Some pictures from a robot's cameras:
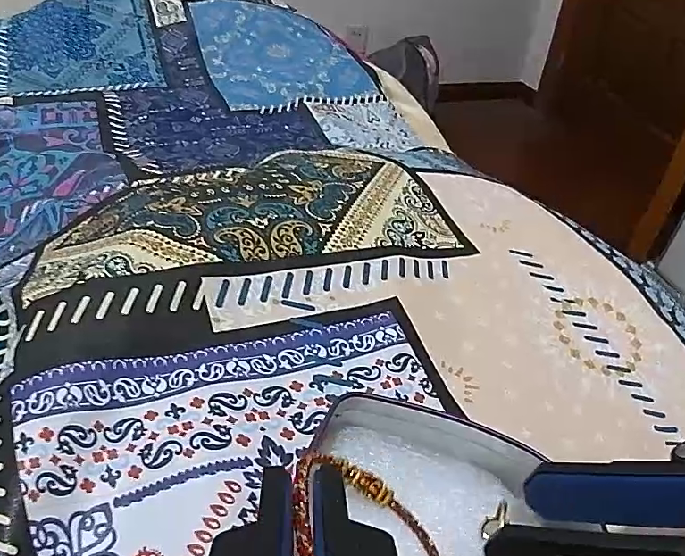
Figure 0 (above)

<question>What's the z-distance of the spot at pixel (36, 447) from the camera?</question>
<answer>Somewhere near 15.8 cm.</answer>
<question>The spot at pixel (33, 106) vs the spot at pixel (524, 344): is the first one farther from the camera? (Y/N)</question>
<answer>Y.</answer>
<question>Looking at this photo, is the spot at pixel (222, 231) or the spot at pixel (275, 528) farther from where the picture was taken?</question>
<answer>The spot at pixel (222, 231), it's more distant.</answer>
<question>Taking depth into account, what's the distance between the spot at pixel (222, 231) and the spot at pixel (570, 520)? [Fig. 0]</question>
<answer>The distance is about 19.3 cm.</answer>
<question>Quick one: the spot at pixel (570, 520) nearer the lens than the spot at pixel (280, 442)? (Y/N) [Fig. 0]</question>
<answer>Y.</answer>
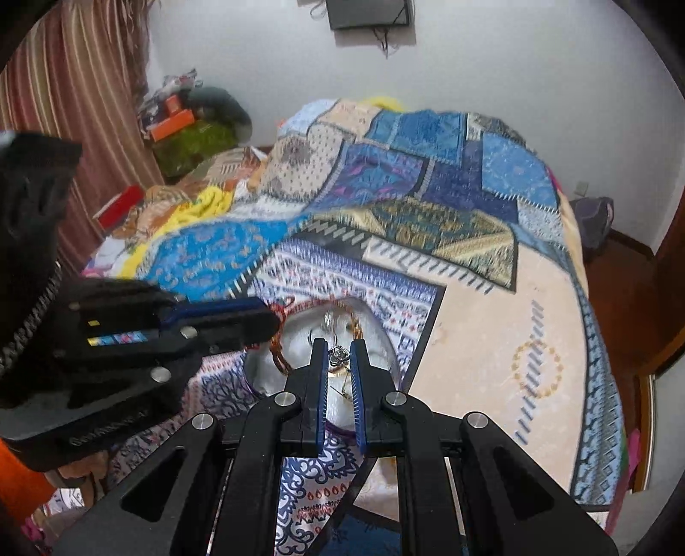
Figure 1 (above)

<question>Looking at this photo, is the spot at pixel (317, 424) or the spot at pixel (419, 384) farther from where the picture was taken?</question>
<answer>I'd go with the spot at pixel (419, 384).</answer>
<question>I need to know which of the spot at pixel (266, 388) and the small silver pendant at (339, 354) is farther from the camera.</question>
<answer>Probably the small silver pendant at (339, 354).</answer>
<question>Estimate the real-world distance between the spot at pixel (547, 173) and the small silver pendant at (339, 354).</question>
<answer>Roughly 67.6 cm in a straight line.</answer>
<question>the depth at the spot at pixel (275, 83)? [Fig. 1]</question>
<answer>123.4 cm from the camera.</answer>
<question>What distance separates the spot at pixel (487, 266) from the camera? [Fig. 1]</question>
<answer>It's about 23.9 cm away.</answer>
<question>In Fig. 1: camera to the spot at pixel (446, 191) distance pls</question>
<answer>Depth: 48.1 cm.</answer>
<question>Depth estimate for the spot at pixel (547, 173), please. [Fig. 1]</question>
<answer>The camera is 45.3 cm from the spot at pixel (547, 173).</answer>
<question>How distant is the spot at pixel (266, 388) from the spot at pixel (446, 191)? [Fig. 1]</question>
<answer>Just about 49.6 cm.</answer>
